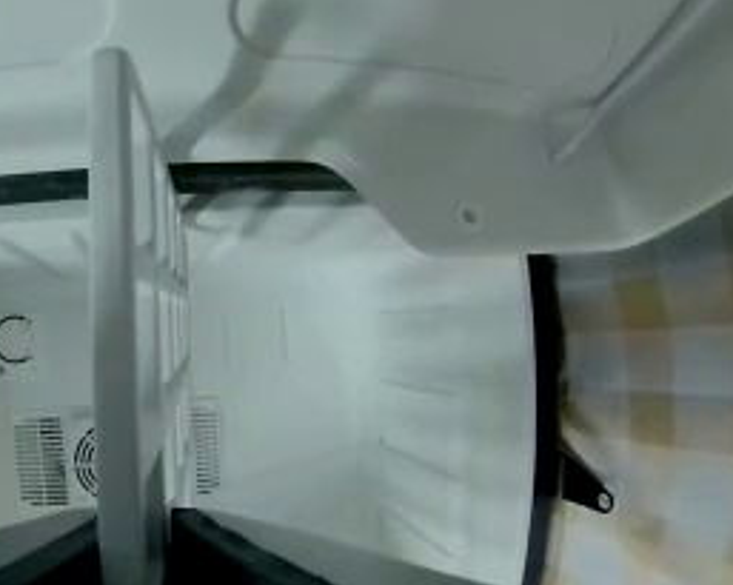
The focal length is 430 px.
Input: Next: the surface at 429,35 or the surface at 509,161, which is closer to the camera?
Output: surface at 429,35
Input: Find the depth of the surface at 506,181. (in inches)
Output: 6.1
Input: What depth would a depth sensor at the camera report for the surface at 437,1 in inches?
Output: 4.6
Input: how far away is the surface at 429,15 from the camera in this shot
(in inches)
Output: 4.7
